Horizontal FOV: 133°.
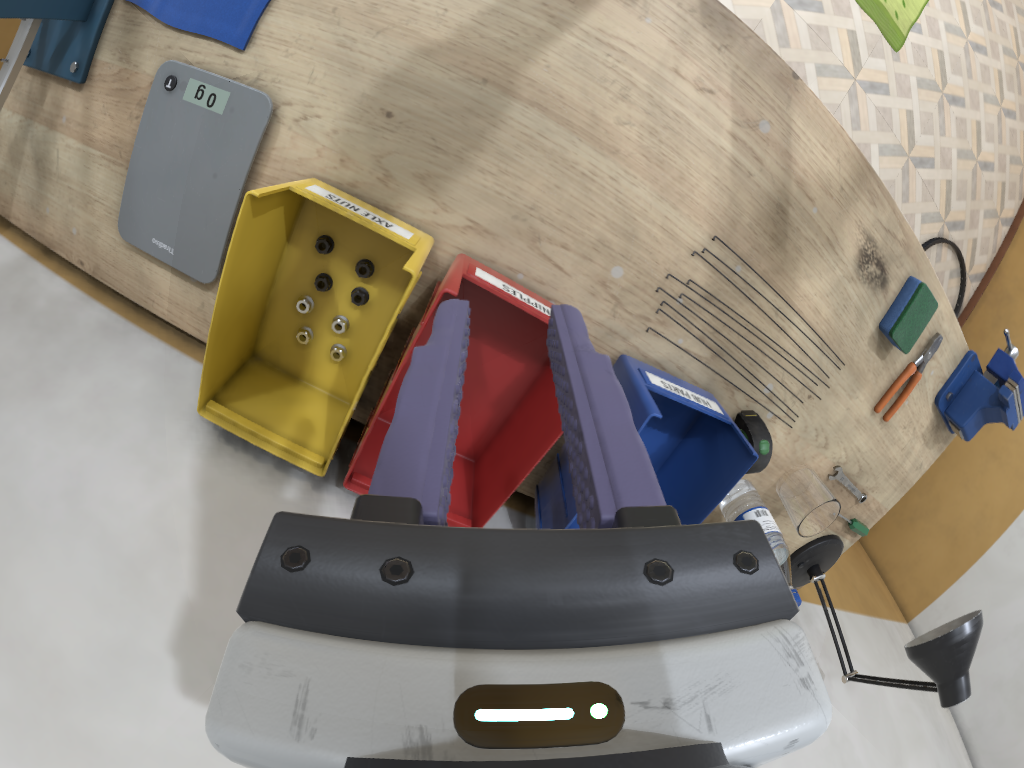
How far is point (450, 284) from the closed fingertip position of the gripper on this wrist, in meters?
0.171

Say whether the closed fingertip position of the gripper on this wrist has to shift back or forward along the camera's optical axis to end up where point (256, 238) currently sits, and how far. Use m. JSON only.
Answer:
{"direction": "forward", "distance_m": 0.156}

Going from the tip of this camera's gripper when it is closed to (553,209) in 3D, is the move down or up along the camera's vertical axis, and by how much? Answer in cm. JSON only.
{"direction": "up", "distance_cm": 14.4}

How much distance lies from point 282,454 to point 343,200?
0.249 m

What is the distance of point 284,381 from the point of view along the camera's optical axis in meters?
0.469

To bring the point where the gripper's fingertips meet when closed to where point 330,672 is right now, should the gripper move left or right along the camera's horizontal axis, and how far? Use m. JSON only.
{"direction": "left", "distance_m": 0.020}

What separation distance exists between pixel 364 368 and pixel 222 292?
0.197 m

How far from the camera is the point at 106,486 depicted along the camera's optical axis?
271 mm

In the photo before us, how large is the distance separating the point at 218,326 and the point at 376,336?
0.173 meters

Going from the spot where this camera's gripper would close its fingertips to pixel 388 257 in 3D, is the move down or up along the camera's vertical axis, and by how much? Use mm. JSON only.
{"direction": "up", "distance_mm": 102}

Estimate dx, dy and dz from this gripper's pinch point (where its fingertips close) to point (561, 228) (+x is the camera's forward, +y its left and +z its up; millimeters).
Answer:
(244, -49, 128)

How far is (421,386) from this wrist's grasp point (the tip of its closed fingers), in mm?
65

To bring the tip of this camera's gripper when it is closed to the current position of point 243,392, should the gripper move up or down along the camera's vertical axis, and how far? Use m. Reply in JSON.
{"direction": "down", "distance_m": 0.033}

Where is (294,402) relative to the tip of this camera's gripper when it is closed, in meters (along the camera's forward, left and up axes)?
(0.289, 0.243, -0.044)

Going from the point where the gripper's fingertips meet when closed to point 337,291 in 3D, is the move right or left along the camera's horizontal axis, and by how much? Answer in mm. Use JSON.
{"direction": "left", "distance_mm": 182}

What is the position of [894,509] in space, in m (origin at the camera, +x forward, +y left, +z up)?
(1.445, -1.764, -0.579)

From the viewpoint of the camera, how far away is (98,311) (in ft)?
1.269

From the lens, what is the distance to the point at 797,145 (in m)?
0.356

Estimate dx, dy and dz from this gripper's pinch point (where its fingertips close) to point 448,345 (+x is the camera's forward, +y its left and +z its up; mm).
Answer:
(-38, 18, -12)

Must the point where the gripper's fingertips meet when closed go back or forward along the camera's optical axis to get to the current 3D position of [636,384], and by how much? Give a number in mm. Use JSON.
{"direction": "forward", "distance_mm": 255}
